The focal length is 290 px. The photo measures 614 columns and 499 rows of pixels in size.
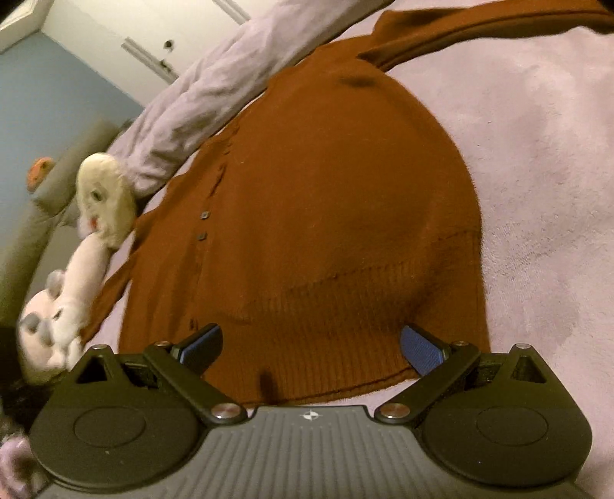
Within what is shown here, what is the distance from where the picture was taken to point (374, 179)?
6.48 inches

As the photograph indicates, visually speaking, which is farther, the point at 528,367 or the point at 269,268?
the point at 269,268

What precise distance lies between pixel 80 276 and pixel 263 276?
804mm

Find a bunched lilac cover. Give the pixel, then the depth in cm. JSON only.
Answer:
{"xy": [215, 88], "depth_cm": 50.2}

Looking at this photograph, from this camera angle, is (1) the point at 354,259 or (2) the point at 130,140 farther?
(2) the point at 130,140

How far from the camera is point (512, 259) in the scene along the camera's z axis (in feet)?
0.328

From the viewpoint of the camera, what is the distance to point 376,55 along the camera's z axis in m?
0.225

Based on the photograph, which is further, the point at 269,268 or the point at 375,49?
the point at 375,49

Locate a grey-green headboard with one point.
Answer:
(50, 207)

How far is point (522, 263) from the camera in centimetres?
9.6

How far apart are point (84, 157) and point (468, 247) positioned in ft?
6.490

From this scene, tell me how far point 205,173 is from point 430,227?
0.399 metres

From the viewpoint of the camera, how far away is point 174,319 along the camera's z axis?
0.836ft

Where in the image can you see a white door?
(153, 34)

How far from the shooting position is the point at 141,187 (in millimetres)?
675

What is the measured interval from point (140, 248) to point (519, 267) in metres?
0.575

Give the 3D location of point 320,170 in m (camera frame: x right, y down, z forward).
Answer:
(0.007, -0.066, 0.201)

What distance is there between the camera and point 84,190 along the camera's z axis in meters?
0.639

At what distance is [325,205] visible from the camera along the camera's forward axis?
179 millimetres

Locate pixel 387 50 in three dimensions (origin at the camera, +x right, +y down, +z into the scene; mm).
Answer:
(74, -204, 216)
